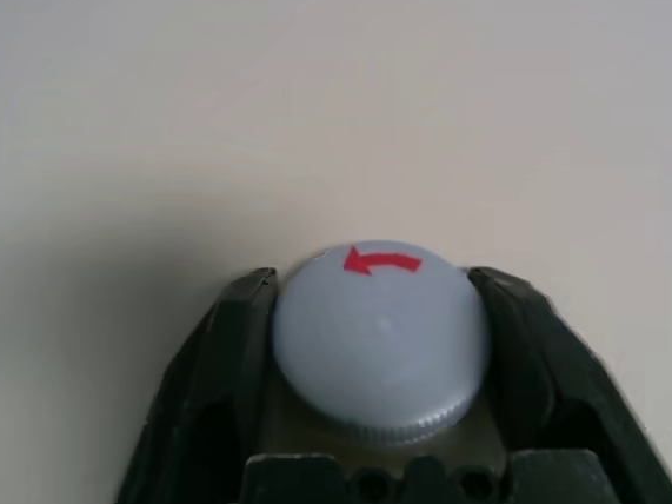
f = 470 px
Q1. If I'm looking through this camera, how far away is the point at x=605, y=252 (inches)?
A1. About 5.2 inches.

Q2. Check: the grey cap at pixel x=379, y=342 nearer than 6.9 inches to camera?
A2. yes

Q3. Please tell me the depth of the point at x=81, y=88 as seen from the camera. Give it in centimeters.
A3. Roughly 15.5 centimeters.

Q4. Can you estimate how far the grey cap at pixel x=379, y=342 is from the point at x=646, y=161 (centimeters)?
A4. Estimated: 10.9 centimeters.

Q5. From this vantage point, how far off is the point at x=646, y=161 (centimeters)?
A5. It's 14.4 centimeters away.

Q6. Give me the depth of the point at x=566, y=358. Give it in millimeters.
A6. Roughly 85 millimeters.

